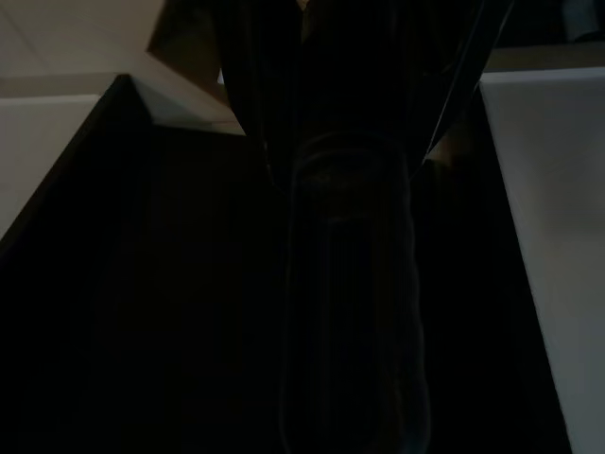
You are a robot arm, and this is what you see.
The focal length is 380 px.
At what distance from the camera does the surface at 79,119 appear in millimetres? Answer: roughly 843 mm
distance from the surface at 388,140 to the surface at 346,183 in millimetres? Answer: roughly 11 mm
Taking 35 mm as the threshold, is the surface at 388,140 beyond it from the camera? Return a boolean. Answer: true
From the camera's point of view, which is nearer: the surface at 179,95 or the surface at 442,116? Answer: the surface at 442,116
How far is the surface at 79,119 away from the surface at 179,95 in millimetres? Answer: roughly 231 mm
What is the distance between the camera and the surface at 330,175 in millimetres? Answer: roughly 66 mm
